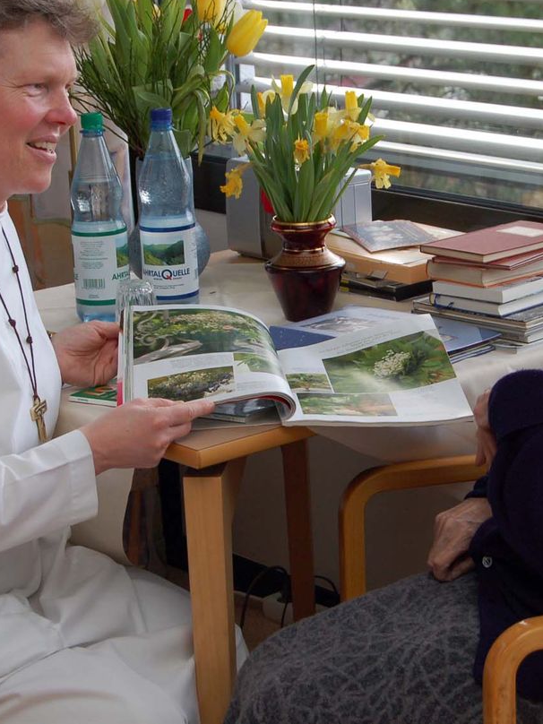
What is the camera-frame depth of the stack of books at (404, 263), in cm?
218.8
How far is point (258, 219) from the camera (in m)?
2.37
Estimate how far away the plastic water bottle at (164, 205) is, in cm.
203.5
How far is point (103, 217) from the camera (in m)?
2.03
